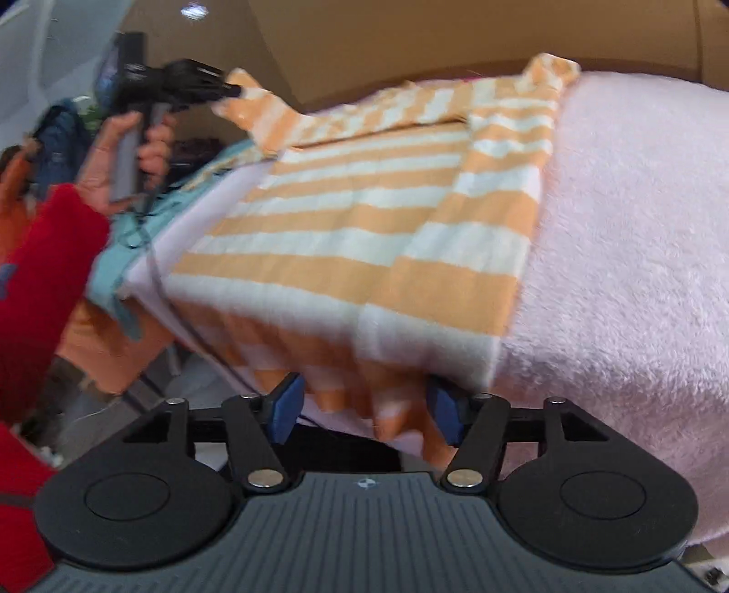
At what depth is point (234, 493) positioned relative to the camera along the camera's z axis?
54mm

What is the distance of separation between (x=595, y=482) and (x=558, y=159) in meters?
0.233

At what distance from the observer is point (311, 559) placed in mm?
38

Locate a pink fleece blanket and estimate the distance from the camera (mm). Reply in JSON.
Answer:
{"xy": [629, 237], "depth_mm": 142}

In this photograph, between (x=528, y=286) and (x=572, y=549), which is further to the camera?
(x=528, y=286)

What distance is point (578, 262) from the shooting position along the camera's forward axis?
0.146 metres

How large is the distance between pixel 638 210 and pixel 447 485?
0.635 feet

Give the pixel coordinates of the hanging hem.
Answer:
(383,388)

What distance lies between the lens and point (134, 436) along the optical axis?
0.209ft

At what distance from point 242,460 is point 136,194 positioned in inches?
11.11

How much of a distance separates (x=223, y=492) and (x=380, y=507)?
29 millimetres

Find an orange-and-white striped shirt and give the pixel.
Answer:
(365,228)

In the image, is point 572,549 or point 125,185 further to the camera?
point 125,185

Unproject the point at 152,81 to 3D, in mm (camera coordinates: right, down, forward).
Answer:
(-201, -196, 218)

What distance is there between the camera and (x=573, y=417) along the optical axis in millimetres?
76

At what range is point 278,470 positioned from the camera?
6.0 centimetres

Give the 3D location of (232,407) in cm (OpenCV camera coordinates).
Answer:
(-3.8, 3.1, 8.5)

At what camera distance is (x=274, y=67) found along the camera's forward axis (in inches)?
18.79

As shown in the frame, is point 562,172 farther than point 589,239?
Yes

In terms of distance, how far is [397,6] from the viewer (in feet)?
1.102
